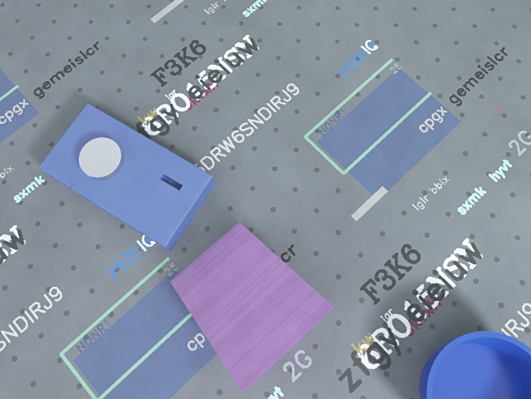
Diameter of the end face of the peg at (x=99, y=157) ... 3 cm
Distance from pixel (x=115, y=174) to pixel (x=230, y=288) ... 10 cm
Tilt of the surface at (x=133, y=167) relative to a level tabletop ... 0°
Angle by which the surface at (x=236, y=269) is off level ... 41°
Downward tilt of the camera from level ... 74°
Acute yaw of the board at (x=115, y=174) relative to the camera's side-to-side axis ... 31°
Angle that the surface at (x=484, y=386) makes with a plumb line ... 90°
